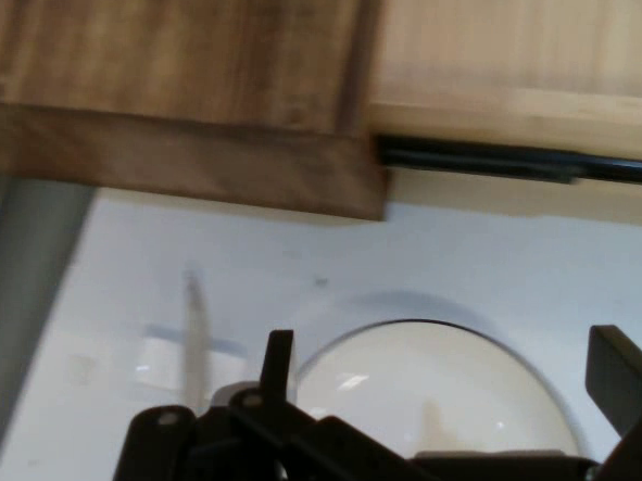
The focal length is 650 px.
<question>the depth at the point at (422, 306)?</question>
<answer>~16.9 in.</answer>
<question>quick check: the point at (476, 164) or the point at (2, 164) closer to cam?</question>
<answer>The point at (476, 164).</answer>
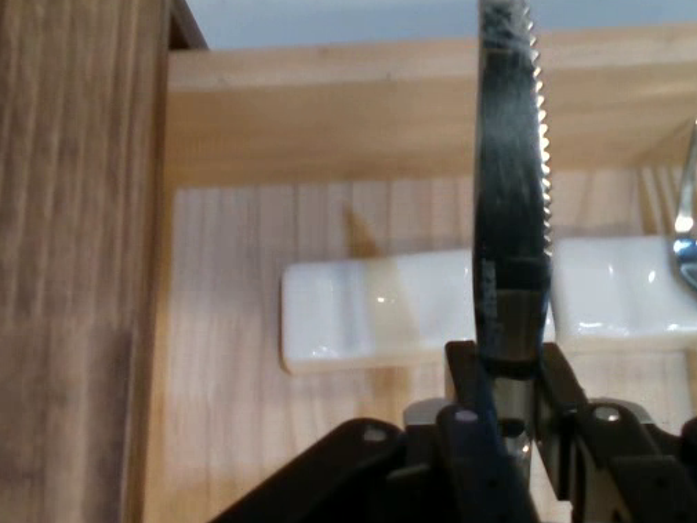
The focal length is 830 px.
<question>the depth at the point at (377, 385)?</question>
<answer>~13.2 in.</answer>
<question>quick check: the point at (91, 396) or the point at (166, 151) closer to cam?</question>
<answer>The point at (91, 396).</answer>
